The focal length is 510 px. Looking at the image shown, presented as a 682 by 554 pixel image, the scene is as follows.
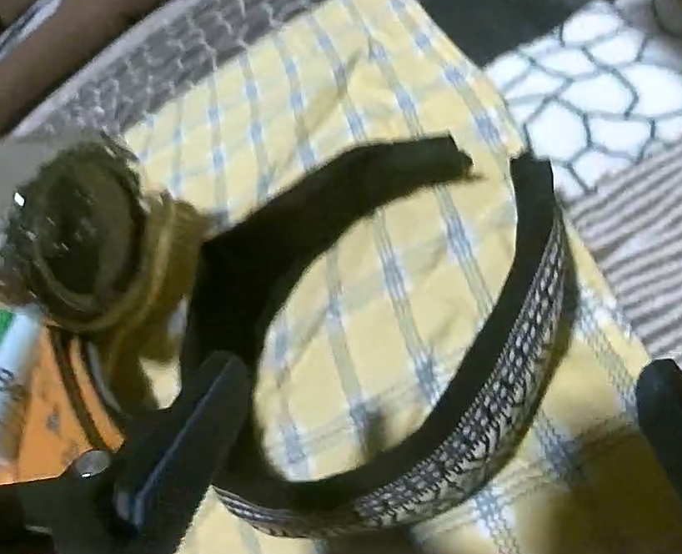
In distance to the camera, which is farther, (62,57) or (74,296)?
(62,57)

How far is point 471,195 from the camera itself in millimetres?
193

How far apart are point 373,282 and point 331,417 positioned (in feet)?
0.176

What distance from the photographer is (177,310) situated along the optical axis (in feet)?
0.795

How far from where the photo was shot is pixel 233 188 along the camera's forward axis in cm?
26.8

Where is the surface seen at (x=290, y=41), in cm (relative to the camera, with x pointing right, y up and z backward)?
(-3.9, 15.7, -32.2)

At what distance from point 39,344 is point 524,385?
8.20 inches

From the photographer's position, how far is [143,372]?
0.234 meters

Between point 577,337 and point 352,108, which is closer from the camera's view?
point 577,337

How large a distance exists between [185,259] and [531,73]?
18.9 cm

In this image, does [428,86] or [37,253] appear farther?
[428,86]

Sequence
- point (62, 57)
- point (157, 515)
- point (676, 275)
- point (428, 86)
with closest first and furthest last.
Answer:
point (157, 515)
point (676, 275)
point (428, 86)
point (62, 57)

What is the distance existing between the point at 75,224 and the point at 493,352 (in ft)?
0.532

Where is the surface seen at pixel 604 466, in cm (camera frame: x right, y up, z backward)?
(7.3, -5.8, -12.8)

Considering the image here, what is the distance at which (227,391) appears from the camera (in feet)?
0.334

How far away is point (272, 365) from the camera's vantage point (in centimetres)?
20.5

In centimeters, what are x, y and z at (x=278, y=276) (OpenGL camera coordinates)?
(-2.6, 0.0, -21.8)

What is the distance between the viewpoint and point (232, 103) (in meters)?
0.313

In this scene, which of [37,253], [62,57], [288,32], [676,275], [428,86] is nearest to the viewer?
[676,275]

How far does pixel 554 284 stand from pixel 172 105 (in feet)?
1.030

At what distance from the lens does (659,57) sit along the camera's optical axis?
0.183 m

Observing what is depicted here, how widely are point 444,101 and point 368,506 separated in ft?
0.584

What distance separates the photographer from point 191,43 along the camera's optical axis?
0.405 metres
